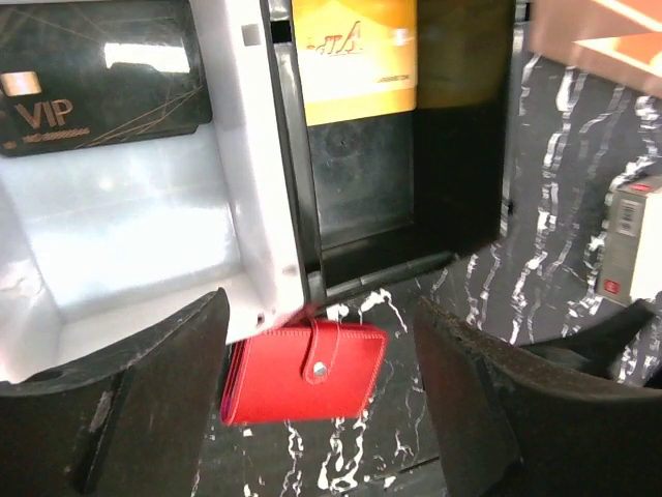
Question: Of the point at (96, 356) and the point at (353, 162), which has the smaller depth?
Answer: point at (96, 356)

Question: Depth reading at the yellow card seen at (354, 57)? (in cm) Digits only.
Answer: 22.2

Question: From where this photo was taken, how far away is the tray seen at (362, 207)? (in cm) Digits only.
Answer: 26.4

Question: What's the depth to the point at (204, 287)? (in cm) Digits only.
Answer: 23.7

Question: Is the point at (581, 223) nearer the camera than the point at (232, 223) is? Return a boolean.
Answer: False

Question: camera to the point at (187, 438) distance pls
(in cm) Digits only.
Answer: 11.0

